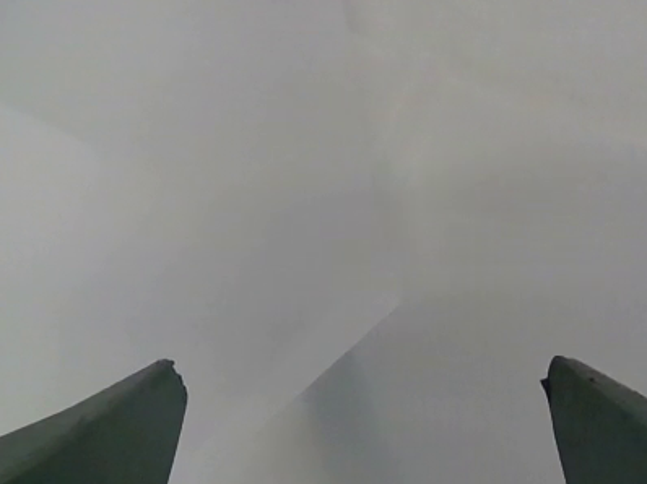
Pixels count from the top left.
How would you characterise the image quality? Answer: Soft, low in contrast and slightly grainy.
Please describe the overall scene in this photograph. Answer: The view is filled by a plain, pale grey-white surface with soft shading and a diagonal crease or edge near the lower centre. Two dark gripper fingers extend into the frame from the lower left and lower right corners. No distinct object is visible between them.
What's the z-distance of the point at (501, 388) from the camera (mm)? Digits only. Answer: 236
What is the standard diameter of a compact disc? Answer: A standard compact disc is 120 millimetres in diameter.
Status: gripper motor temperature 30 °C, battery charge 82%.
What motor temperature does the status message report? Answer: The status message reports a gripper motor temperature of 30 °C.
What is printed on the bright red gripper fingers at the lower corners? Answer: The fingers are dark grey-green, not red, with no visible print.
